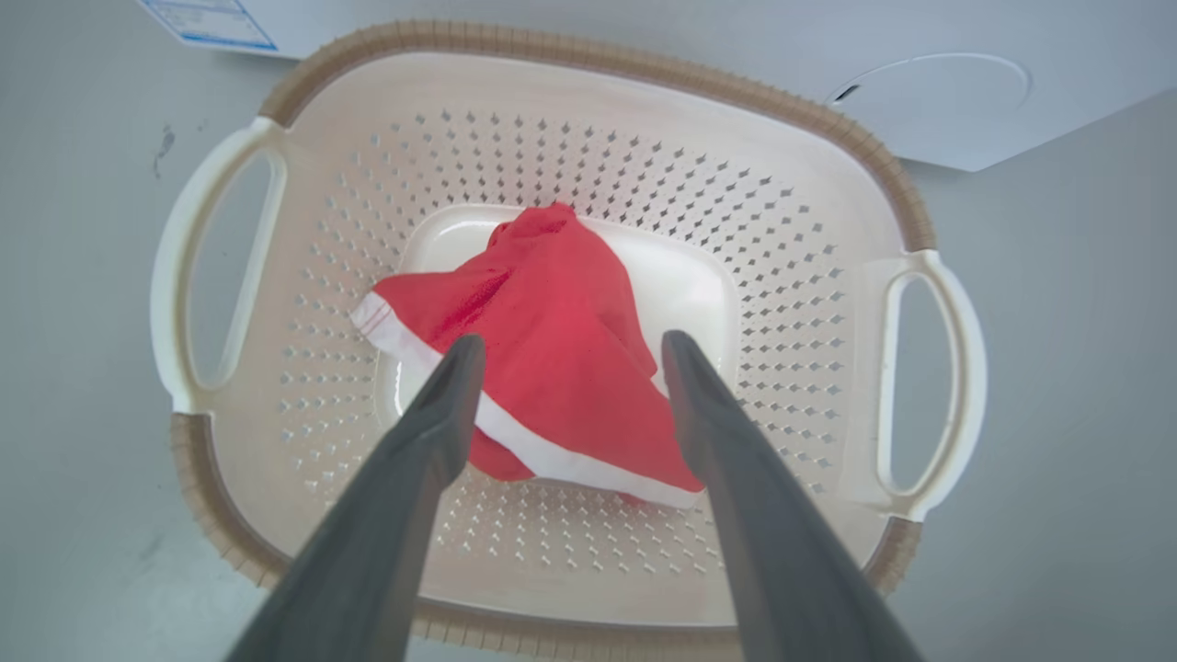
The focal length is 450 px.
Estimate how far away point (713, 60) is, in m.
0.266
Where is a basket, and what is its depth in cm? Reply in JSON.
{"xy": [443, 122], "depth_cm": 24.6}
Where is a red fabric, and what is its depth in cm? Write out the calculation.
Location: (541, 295)
Opposite edges: (511, 414), (632, 293)
Apparent size = sqrt((632 - 511)**2 + (414 - 293)**2) = 171 px
True size ~ 11.3 cm
Distance from the camera = focal length * true size / apparent size = 450 * 11.3 / 171 = 29.7 cm
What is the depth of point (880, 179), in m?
0.218
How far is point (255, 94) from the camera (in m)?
0.355
